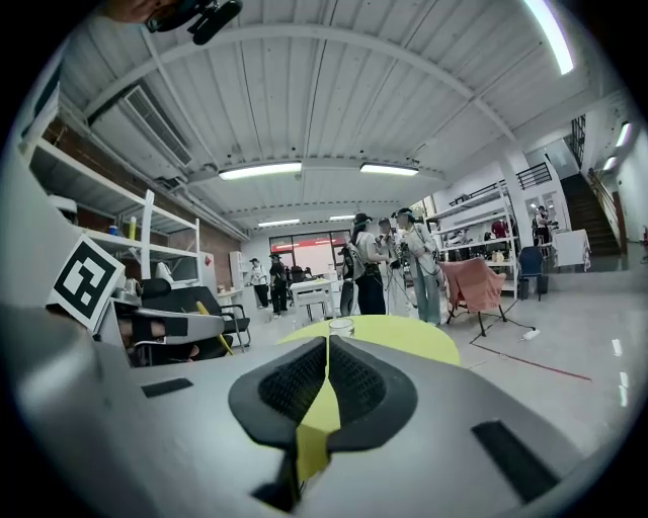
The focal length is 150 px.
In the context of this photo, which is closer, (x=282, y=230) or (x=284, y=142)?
(x=284, y=142)

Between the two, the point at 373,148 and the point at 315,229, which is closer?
the point at 373,148

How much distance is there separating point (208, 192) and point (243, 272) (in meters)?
3.137

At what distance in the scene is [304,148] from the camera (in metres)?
2.320

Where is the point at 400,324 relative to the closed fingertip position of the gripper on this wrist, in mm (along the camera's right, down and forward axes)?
(342, 237, 532)

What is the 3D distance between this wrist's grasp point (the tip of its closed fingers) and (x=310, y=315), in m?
3.264

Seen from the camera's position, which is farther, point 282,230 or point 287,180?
point 282,230

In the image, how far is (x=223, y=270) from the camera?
4321mm

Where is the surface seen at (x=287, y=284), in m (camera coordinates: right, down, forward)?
(-1.147, 0.670, 4.251)

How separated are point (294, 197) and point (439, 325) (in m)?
4.443

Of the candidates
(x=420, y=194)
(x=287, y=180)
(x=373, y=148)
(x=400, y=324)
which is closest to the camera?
(x=400, y=324)

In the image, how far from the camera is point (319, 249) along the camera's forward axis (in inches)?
222.77

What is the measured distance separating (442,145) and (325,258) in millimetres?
4789

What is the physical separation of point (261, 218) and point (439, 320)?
545.6cm

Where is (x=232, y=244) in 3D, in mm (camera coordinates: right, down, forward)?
(-3544, -634, 5177)

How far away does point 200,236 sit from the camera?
10.784 ft

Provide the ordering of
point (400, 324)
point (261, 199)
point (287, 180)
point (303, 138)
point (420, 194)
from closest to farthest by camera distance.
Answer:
point (400, 324) < point (303, 138) < point (287, 180) < point (261, 199) < point (420, 194)

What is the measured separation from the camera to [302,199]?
4.384 m

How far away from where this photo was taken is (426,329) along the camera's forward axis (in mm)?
529

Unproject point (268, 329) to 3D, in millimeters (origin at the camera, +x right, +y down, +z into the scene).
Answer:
(-1235, 1436, 2967)

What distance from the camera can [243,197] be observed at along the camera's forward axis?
3.570 m

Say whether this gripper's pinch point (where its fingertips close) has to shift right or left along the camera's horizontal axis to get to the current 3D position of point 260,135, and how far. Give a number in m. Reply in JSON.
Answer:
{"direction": "left", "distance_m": 1.012}

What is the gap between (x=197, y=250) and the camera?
2116 millimetres

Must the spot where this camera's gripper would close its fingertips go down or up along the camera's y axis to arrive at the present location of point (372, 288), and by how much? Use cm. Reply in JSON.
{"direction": "down", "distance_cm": 27.1}

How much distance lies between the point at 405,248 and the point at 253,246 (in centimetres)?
513.2

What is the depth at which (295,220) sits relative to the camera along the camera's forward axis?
5.092 m

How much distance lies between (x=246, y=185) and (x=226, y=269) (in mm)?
2904
